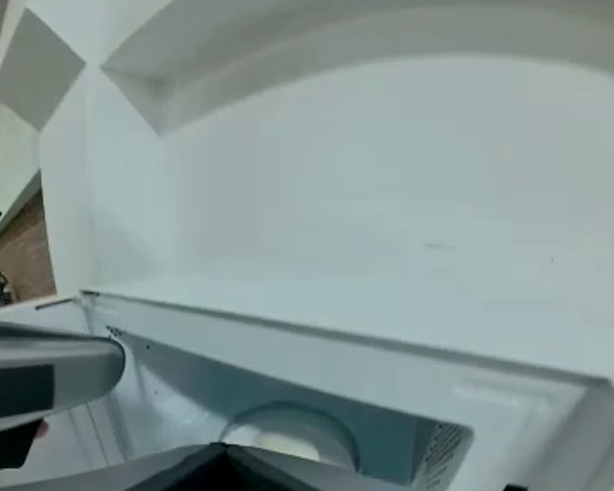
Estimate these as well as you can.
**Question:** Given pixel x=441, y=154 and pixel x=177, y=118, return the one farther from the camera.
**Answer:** Pixel x=177, y=118.

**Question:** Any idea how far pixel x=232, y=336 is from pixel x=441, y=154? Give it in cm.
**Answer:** 39.9 centimeters.

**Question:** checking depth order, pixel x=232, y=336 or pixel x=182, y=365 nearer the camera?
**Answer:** Pixel x=232, y=336.

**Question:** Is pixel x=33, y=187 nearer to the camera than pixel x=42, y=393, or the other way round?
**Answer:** Pixel x=42, y=393.

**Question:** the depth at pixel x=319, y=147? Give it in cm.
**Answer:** 45.9 centimeters.

